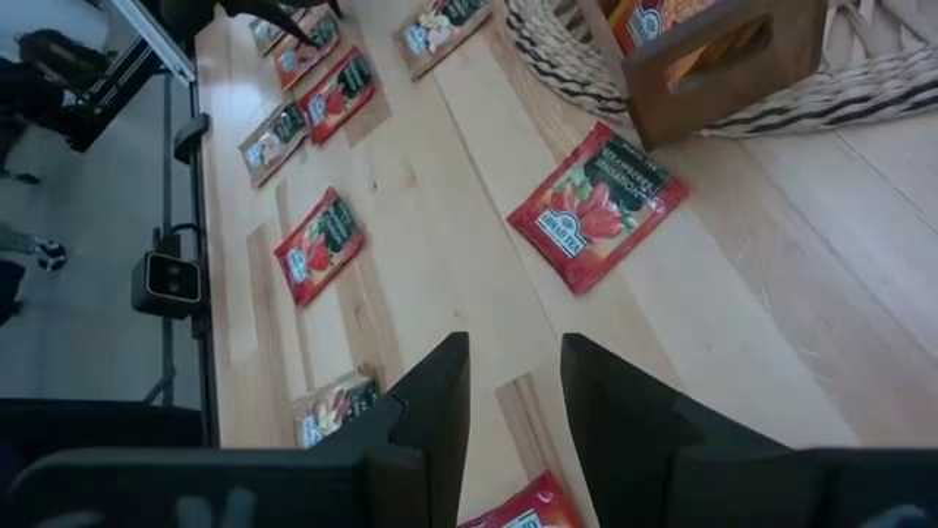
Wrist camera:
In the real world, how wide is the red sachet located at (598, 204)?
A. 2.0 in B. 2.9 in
B.
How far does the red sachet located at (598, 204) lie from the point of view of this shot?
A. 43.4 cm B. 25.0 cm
B.
